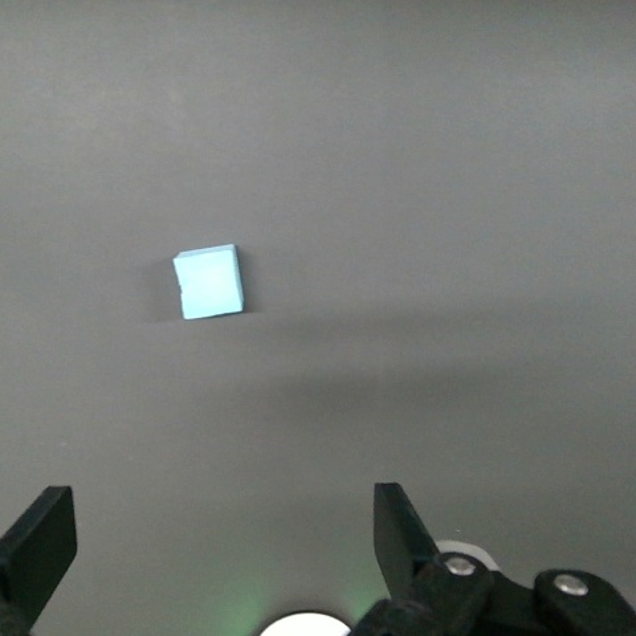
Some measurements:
Operator: How far forward of the tool tip is the light blue block at 208,272, along the tool axis, in inches?
Robot: About 14.0 inches.
Operator: Quick one: lateral offset from the jaws to the light blue block at 208,272, in inches?
Robot: My estimate is 1.6 inches left.
